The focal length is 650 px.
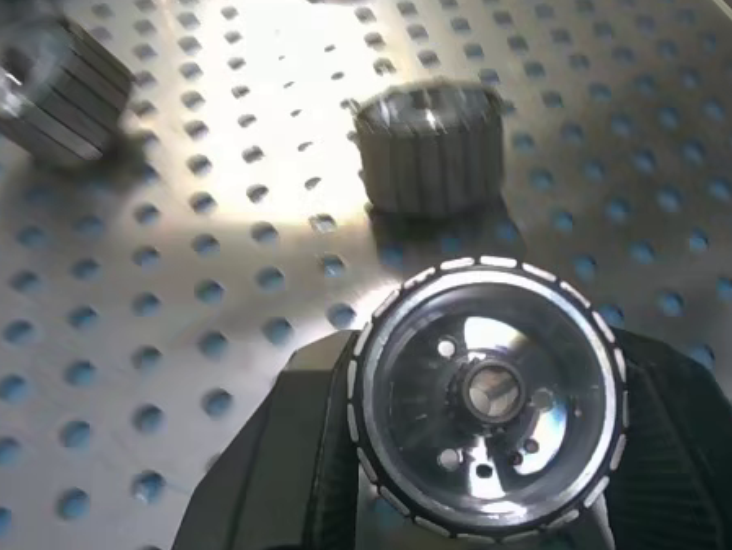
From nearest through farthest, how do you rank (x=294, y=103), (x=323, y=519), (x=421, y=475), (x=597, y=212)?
1. (x=323, y=519)
2. (x=421, y=475)
3. (x=597, y=212)
4. (x=294, y=103)

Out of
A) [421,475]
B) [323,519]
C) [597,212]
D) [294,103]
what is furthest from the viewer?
[294,103]

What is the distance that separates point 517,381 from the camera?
0.089 meters

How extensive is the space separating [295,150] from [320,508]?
0.124 m

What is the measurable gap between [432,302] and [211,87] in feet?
0.420

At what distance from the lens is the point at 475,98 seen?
0.150m

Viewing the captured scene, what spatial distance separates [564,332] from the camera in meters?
0.091

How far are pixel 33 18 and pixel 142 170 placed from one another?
0.299ft

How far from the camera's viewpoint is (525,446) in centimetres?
8.9

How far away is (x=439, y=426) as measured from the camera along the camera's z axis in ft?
0.300

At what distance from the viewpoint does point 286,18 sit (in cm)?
21.4

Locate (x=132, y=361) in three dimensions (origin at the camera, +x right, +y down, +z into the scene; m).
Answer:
(-0.049, 0.018, 0.138)

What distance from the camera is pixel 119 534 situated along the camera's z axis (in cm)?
11.6

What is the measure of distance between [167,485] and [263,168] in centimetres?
8.5

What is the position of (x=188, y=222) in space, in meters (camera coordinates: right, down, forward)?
(-0.043, -0.013, 0.160)

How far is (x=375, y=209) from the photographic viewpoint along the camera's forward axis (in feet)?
0.522

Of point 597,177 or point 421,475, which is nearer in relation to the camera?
point 421,475

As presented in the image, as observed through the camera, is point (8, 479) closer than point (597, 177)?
Yes

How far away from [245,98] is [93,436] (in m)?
0.105

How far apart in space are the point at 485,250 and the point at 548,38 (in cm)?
8.8

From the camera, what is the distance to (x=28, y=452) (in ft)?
0.418

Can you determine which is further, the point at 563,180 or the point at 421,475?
the point at 563,180

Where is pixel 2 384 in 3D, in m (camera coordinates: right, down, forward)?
(-0.076, 0.023, 0.138)
